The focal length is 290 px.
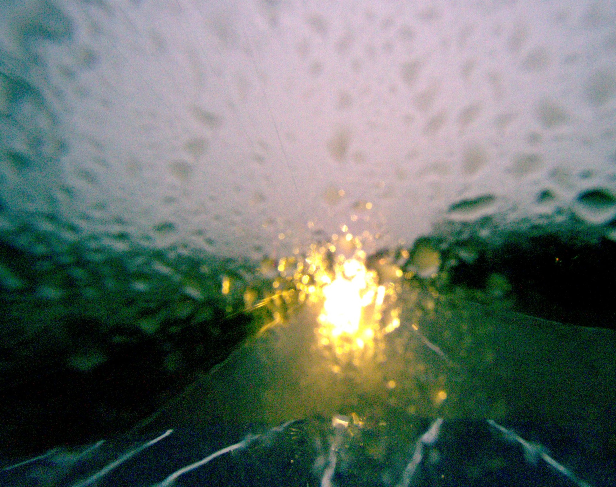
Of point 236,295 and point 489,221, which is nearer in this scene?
point 236,295

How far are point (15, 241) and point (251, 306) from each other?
9241 mm

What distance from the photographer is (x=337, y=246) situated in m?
76.7

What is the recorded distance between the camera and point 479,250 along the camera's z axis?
25954mm

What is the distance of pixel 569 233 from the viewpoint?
41.7 feet

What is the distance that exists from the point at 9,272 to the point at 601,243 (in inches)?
942

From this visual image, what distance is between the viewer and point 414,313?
33.3 ft

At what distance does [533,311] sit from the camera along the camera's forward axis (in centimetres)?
882

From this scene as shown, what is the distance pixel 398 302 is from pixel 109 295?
53.9m

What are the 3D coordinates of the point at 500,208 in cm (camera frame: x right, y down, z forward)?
(1809, -324, 2546)

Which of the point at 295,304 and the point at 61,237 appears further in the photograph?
the point at 295,304

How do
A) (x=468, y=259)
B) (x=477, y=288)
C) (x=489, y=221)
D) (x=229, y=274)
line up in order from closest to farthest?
(x=229, y=274)
(x=477, y=288)
(x=468, y=259)
(x=489, y=221)

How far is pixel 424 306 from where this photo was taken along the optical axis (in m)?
11.9

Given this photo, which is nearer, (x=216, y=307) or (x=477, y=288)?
(x=216, y=307)

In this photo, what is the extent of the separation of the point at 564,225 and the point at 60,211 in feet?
73.0

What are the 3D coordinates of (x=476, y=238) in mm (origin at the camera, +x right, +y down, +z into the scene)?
(15866, -487, 25426)

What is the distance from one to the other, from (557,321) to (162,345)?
9.90 metres

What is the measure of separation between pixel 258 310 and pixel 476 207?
2826cm

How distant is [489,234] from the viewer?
25.5m

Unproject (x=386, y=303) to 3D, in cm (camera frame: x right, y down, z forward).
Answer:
(384, 291, 1337)

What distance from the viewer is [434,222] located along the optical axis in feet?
103

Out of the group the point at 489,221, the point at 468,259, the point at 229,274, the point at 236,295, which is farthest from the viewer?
the point at 489,221

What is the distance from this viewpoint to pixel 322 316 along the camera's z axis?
1077 cm
